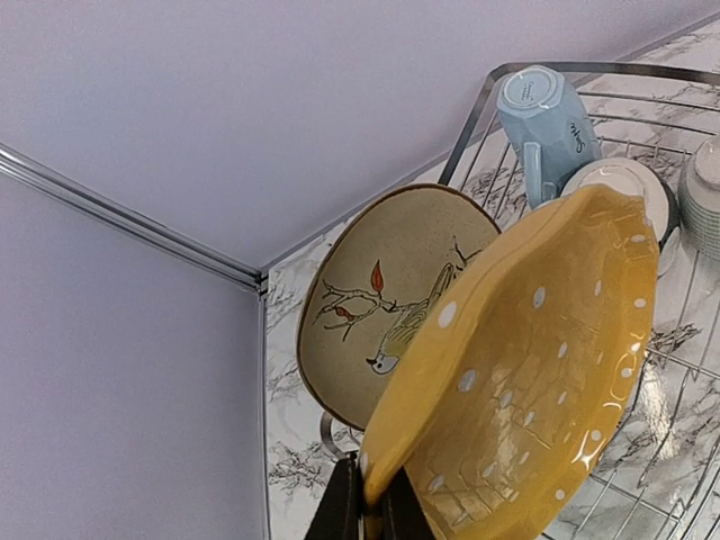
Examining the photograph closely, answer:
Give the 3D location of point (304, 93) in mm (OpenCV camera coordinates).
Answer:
(-75, -217, 410)

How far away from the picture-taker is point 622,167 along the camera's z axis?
9.42 inches

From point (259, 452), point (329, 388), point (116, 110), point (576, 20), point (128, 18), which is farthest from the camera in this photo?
point (259, 452)

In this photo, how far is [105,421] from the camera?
39.4cm

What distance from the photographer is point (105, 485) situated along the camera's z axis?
351 millimetres

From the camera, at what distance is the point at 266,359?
1.953 feet

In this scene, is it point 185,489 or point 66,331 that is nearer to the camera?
point 66,331

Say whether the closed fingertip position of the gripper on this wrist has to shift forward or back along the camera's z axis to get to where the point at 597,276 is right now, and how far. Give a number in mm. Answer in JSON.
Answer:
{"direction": "forward", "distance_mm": 46}

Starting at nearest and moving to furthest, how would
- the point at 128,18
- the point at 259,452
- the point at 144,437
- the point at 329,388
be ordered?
the point at 329,388
the point at 128,18
the point at 144,437
the point at 259,452

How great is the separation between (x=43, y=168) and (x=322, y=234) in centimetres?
47.1

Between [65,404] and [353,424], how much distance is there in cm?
38.8

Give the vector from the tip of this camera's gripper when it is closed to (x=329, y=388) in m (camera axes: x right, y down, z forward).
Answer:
(-0.027, 0.023, 0.159)

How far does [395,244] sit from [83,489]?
467 mm

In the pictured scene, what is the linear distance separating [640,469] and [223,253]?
683 mm

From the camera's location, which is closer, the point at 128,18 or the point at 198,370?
the point at 128,18

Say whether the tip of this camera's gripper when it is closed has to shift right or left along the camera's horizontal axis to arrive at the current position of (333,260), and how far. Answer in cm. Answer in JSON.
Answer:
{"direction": "left", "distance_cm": 2.2}

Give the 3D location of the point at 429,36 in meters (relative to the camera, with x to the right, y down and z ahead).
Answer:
(0.068, -0.265, 0.357)

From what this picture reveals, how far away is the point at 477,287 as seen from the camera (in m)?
0.086

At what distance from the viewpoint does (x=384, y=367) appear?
282 mm

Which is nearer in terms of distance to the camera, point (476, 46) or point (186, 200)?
point (476, 46)

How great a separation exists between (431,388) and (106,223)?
2.053ft

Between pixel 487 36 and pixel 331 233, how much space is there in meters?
0.364

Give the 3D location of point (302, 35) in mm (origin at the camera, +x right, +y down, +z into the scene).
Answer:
(-69, -258, 345)

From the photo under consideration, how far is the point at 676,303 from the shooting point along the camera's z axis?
250 millimetres

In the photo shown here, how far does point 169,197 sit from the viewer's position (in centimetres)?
52.7

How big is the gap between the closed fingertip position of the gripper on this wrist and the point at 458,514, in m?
0.072

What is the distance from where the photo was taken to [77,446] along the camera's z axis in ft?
1.136
